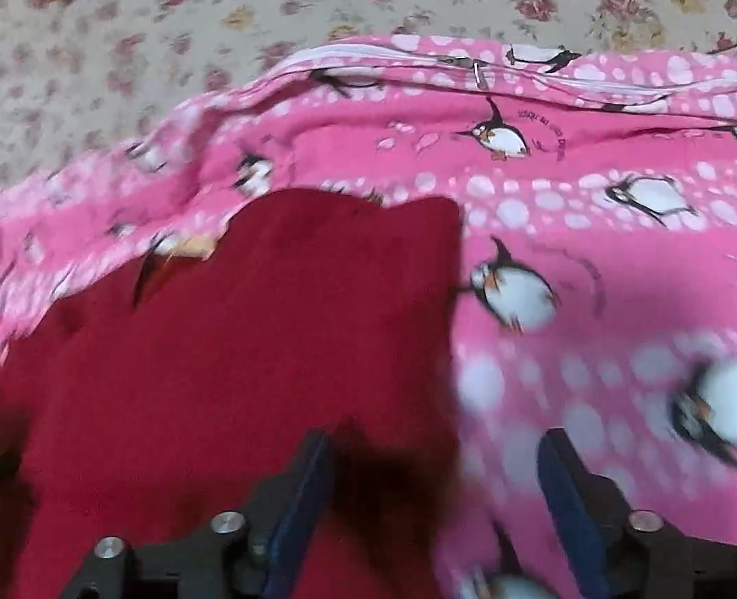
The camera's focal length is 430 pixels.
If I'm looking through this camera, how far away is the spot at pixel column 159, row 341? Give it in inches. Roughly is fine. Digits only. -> 9
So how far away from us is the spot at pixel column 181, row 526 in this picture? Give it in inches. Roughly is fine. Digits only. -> 6
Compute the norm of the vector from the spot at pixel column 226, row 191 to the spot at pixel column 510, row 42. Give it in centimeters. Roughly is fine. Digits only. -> 25
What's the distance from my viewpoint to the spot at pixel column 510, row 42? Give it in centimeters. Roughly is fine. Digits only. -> 24
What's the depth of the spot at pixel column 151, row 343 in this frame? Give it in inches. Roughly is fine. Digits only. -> 9
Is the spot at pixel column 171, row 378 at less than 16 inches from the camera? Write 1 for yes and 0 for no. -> 1
